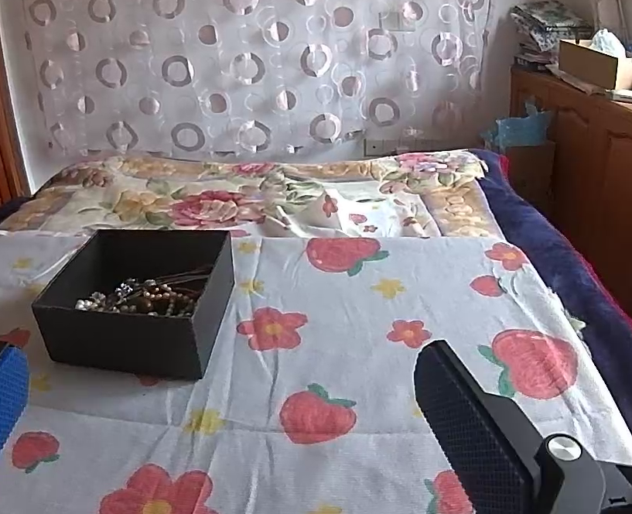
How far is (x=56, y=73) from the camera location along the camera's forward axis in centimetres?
192.2

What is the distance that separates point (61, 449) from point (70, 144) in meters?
2.237

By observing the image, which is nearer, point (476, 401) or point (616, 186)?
point (476, 401)

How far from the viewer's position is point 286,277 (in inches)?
17.43

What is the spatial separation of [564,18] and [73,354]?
7.512 ft

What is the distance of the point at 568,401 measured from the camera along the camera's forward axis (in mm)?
293

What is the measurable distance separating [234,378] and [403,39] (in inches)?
78.49

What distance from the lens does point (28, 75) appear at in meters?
1.907

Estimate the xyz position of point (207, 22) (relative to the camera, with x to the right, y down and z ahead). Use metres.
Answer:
(-0.449, -1.033, 1.887)

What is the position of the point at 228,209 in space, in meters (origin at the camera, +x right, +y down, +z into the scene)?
(-0.228, -0.124, 1.231)

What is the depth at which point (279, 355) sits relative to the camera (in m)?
0.348

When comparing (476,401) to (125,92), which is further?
(125,92)

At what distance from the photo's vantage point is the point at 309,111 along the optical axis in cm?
212.1

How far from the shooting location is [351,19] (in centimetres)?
192.1

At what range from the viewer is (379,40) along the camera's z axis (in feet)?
6.459

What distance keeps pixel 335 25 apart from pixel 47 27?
1364 mm

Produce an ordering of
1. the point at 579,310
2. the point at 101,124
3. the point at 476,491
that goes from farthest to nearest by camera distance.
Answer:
the point at 101,124 > the point at 579,310 > the point at 476,491
